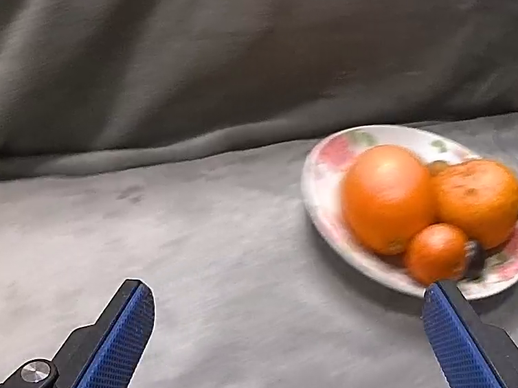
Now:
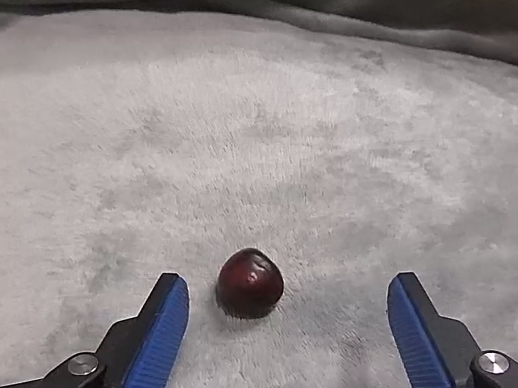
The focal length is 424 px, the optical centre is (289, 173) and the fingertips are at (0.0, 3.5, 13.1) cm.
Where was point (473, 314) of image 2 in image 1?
out of view
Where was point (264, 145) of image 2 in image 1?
[15, 326]
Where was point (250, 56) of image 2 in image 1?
[11, 232]
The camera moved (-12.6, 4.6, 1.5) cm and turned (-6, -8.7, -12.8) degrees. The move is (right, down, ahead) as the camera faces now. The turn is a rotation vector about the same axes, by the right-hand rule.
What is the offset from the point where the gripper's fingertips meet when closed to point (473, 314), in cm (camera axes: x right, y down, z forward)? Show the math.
Match in image 1: out of view, so can't triangulate
Estimated depth ~ 16.5 cm
Right of the camera ~ 8.1 cm
Down from the camera ~ 6.2 cm
Offset = (right, down, depth) - fingertips = (8.1, 6.2, 16.5) - (0.0, 3.5, 13.1) = (8.1, 2.7, 3.4) cm
Would closing now pinch that exact spot? no
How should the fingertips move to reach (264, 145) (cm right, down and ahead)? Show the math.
Match in image 1: (15, 326)
Lens distortion: too large to triangulate
Estimated depth ~ 20.8 cm
Right of the camera = (x - centre x) * depth / focal length = (264 - 289) * 20.8 / 424 = -1.2 cm
Down from the camera = (y - centre y) * depth / focal length = (145 - 173) * 20.8 / 424 = -1.4 cm
Offset = (right, down, depth) - fingertips = (-1.2, -1.4, 20.8) - (0.0, 3.5, 13.1) = (-1.2, -4.9, 7.7) cm
Would closing now pinch that exact spot? no
